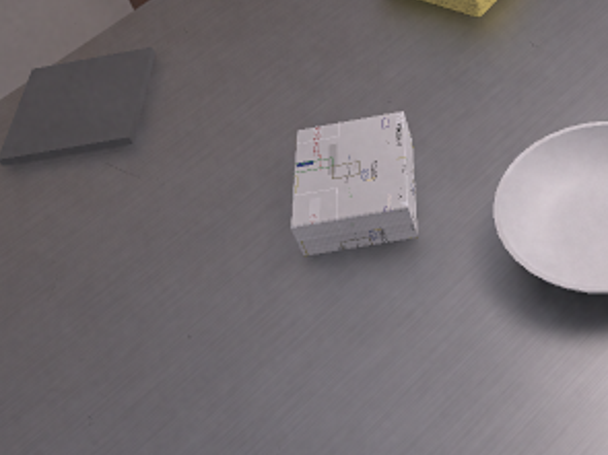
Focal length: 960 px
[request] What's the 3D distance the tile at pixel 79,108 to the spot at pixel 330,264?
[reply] 264 mm
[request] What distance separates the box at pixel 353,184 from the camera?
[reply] 570 mm
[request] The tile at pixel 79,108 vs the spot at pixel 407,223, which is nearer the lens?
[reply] the spot at pixel 407,223
